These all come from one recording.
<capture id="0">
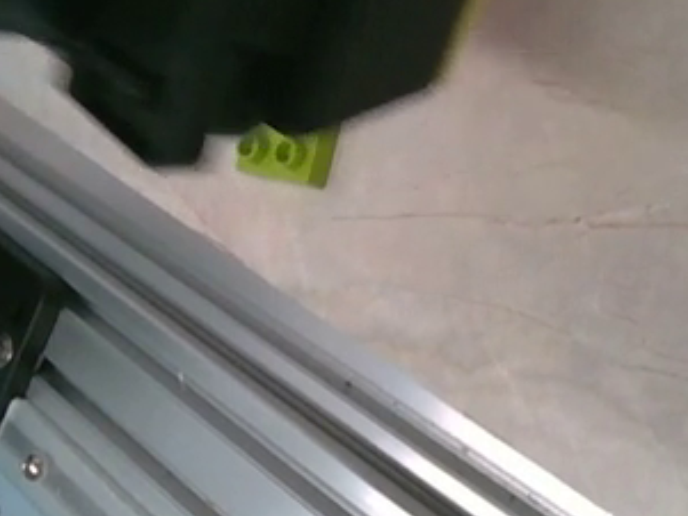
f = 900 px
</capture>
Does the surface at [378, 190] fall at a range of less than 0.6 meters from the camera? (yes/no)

Yes

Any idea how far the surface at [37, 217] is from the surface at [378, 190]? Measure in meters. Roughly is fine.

0.17 meters

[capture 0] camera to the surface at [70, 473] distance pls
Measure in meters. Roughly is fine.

0.34 meters

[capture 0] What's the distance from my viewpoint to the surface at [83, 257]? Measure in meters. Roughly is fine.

0.36 meters

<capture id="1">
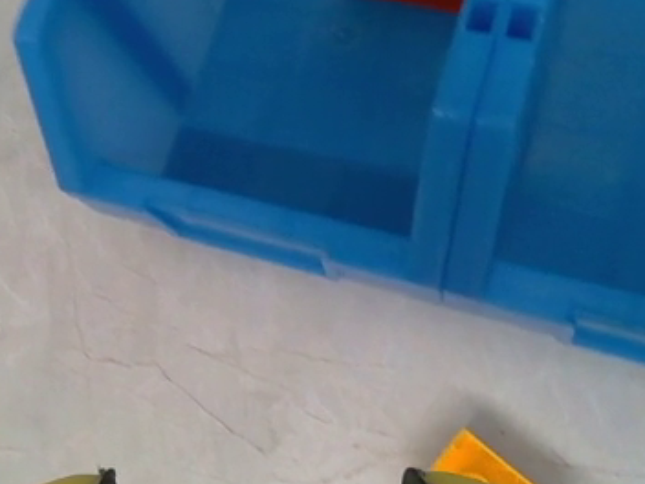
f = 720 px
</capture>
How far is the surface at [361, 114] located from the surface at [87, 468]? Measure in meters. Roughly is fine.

0.19 meters

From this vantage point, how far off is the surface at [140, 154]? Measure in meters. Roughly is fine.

0.31 meters

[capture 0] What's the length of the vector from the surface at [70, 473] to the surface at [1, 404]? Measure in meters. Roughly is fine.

0.04 meters

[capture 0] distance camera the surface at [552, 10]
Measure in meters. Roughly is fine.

0.26 meters

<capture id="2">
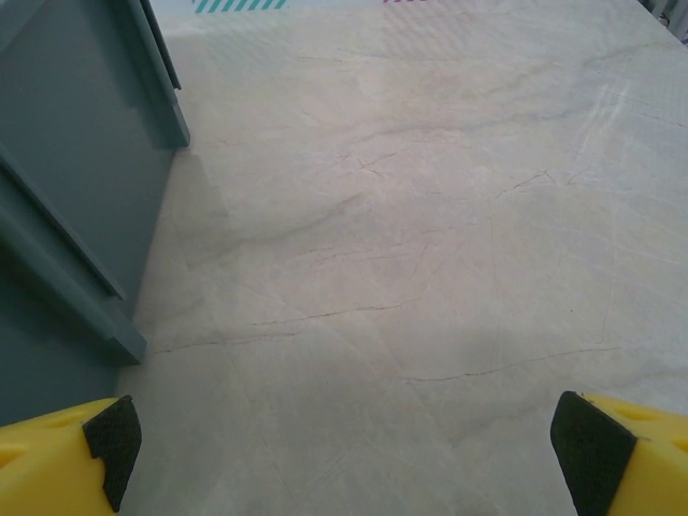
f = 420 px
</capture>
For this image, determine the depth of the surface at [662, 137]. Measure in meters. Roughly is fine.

0.24 meters

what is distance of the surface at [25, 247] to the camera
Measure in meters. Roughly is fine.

0.11 meters

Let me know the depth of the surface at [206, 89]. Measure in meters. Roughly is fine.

0.30 meters

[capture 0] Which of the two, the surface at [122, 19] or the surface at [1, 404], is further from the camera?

The surface at [1, 404]

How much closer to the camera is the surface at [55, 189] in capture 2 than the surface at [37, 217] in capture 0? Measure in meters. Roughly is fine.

0.25 meters

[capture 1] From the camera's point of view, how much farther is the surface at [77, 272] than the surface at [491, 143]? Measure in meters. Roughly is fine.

0.13 meters

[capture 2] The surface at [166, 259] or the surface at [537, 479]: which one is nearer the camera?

The surface at [537, 479]

